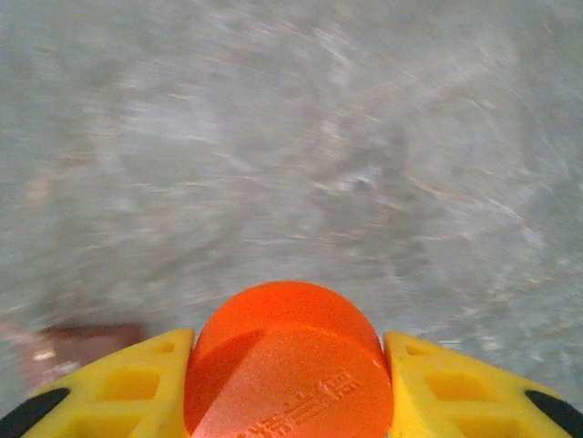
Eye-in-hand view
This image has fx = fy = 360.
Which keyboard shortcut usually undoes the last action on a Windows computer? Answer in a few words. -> Ctrl + Z
Quick sanity check: the surface at [305, 406] more than 7 in out from the camera? Reply YES or NO. -> NO.
Which one's further back, the surface at [158, 281] or the grey table near [301, 137]? -> The surface at [158, 281] is more distant.
Depth reading at the surface at [397, 132]? [inches] -> 7.0 in, roughly.
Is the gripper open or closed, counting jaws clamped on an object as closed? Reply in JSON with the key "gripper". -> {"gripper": "closed"}
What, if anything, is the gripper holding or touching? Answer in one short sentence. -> It is holding a rounded orange-red object with raised markings on it.
depth from camera for the surface at [215, 366]
[inches] -> The depth is 2.8 in.
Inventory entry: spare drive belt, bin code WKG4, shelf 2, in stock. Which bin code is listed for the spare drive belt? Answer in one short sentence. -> The bin code is WKG4.
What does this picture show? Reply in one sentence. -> A yellow gripper with a rounded orange-red object between its jaws is seen over a blurry grey marbled surface, with part of a dark reddish object at the lower left.
